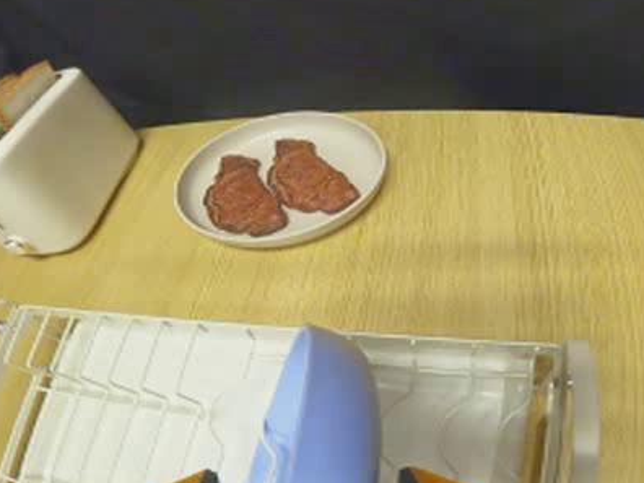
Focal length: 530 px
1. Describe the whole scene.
A light wooden table holds a white plate with two brown pieces of what looks like steak, next to a white toaster with bread in it. In the foreground is a white wire rack with a blue dish-like object in front of or in it. The background behind the table is dark.
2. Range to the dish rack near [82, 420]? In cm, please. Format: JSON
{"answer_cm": 37.2}
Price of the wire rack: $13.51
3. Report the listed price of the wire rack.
The listed price of the wire rack is $13.51.
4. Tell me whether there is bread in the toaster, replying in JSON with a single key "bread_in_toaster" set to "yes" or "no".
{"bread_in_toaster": "yes"}
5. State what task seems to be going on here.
The gripper seems to be placing a blue dish into the rack or taking it out.
